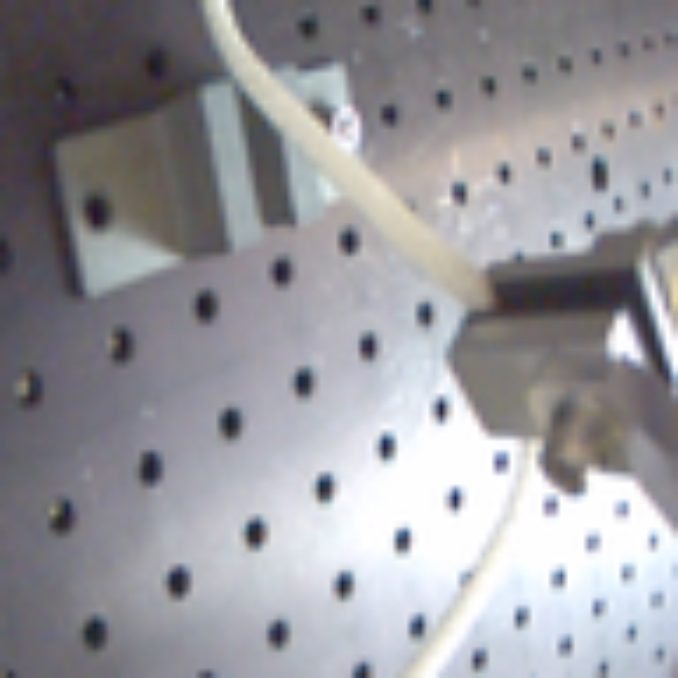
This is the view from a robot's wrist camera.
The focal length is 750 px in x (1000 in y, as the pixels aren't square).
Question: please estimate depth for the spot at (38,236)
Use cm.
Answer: 16.3 cm.

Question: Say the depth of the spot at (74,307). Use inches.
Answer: 6.7 in.

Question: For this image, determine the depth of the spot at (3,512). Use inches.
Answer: 6.3 in.

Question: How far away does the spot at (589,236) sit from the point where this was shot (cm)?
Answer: 29.2 cm.

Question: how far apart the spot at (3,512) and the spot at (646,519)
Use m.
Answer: 0.282 m.

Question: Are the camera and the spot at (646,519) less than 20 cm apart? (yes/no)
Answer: No.

